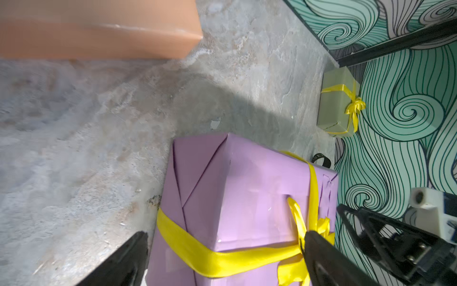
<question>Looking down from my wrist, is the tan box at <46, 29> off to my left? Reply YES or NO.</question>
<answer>YES</answer>
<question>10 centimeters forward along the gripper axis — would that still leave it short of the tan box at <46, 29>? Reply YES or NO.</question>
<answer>NO</answer>
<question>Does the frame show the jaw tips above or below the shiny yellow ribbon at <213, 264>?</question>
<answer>Above</answer>
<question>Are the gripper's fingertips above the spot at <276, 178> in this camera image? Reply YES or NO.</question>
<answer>NO</answer>
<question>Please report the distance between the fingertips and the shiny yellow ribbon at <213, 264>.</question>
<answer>Roughly 3.5 centimeters</answer>
